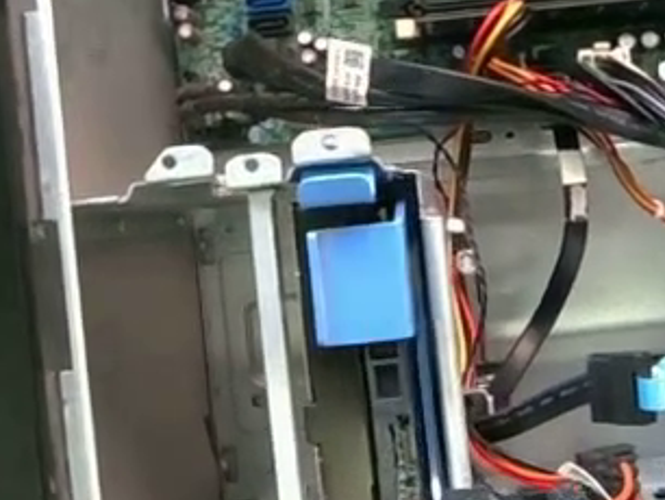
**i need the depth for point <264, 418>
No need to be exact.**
Approx. 36 centimetres

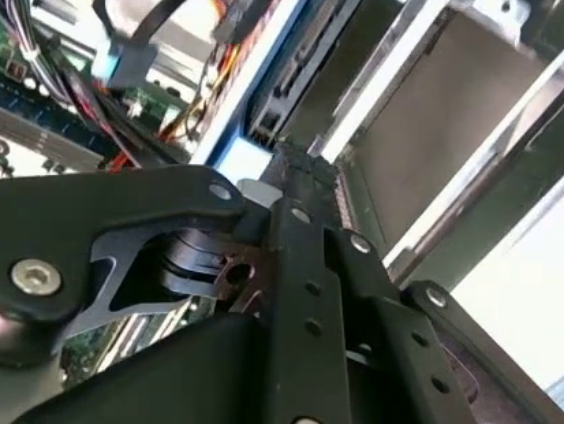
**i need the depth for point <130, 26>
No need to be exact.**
Approx. 32 centimetres

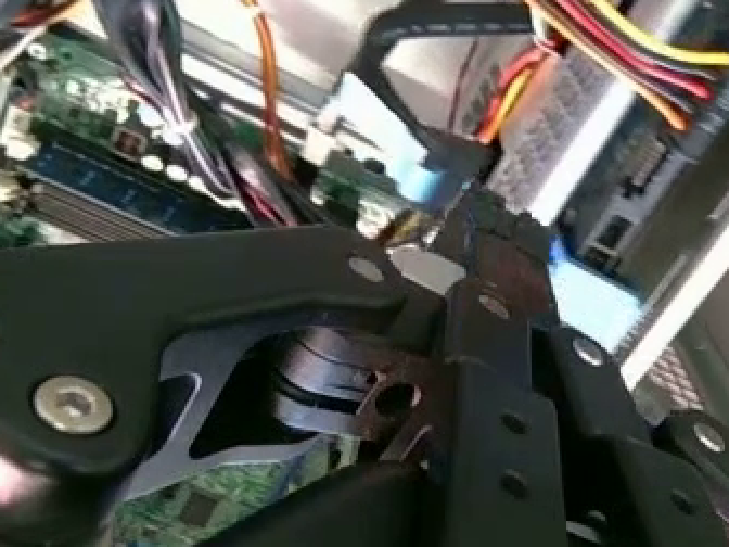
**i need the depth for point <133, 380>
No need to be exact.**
Approx. 8 centimetres

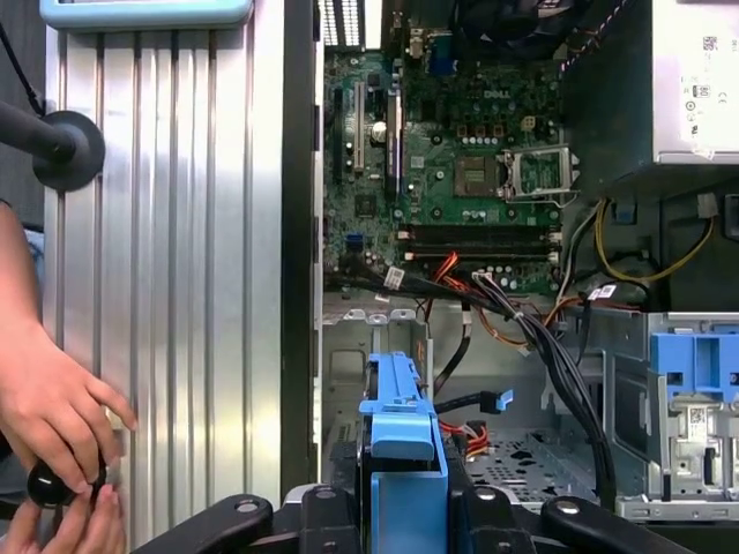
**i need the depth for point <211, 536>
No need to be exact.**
Approx. 9 centimetres

